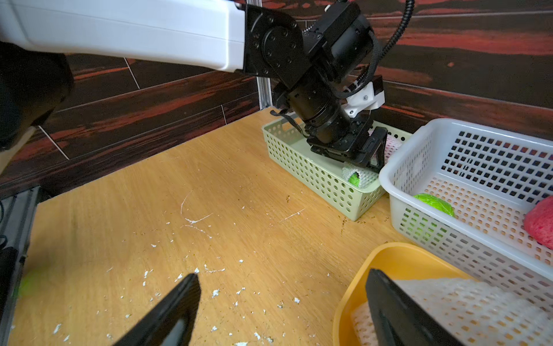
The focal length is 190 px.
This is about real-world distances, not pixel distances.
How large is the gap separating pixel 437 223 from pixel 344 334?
0.552 ft

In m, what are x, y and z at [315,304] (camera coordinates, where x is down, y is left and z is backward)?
(0.169, -0.048, -0.262)

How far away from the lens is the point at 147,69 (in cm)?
55.8

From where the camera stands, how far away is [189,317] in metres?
0.089

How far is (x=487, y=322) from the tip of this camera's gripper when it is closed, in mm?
185

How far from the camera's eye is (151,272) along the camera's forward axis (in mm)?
316

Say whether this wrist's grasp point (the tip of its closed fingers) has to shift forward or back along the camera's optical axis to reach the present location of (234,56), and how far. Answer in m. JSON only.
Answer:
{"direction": "forward", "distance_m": 0.112}

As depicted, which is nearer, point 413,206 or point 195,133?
point 413,206

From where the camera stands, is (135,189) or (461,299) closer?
(461,299)

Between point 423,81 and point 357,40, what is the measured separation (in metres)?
0.246

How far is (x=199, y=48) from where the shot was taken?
0.197 metres

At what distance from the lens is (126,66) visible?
0.526m

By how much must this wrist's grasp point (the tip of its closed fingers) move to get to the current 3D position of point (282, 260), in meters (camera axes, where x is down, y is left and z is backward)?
(0.083, -0.004, -0.217)

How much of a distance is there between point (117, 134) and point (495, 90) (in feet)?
2.900

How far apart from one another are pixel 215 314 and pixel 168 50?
304 millimetres

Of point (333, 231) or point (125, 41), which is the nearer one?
point (125, 41)

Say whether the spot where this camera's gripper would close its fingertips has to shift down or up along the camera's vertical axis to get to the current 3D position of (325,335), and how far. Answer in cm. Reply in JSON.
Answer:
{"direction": "down", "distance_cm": 13.7}

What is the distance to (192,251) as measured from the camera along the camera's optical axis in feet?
1.107

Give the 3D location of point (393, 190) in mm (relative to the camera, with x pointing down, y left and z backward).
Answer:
(24, -153, -260)

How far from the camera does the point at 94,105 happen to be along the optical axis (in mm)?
517

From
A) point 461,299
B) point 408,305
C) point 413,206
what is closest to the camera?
point 408,305

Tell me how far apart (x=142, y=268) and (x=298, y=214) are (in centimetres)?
28.2

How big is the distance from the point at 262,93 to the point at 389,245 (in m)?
0.730

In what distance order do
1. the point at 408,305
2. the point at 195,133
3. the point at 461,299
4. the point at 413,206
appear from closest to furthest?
the point at 408,305 → the point at 461,299 → the point at 413,206 → the point at 195,133

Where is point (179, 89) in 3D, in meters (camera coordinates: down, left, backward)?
(-0.248, 0.330, -0.631)

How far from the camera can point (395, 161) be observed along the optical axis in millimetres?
302

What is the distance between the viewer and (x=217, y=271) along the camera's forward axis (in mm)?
308
